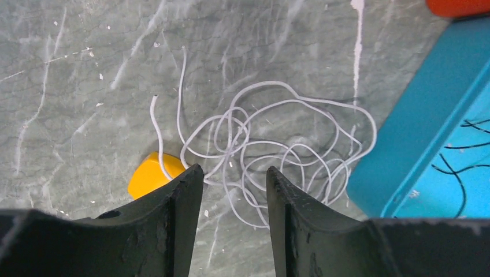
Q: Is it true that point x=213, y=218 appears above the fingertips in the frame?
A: no
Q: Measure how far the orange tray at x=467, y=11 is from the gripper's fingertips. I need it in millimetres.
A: 203 mm
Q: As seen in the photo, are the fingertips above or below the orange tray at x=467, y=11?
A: below
